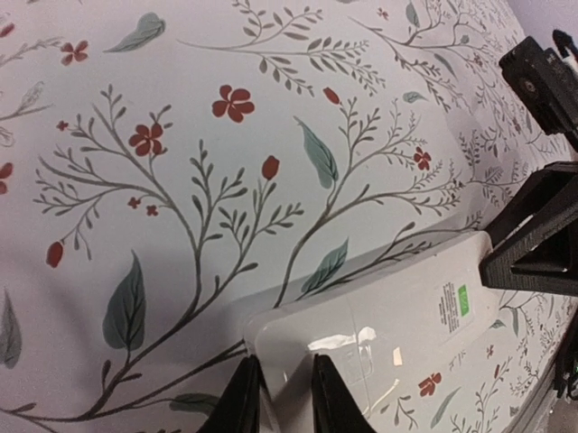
[request] Does the floral table cloth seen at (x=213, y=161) lie closer than 4 centimetres to the tips of the claw? (yes/no)
[reply] no
